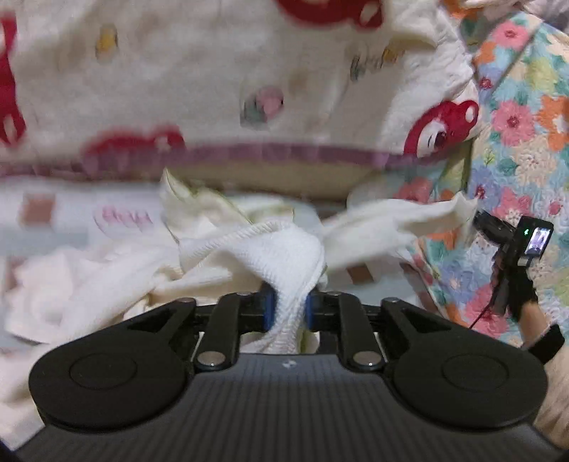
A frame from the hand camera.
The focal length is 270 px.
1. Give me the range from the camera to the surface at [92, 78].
268 millimetres
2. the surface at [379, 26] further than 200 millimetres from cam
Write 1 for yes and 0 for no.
1
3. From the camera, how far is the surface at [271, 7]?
299 millimetres
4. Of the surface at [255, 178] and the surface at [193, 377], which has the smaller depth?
The surface at [193, 377]
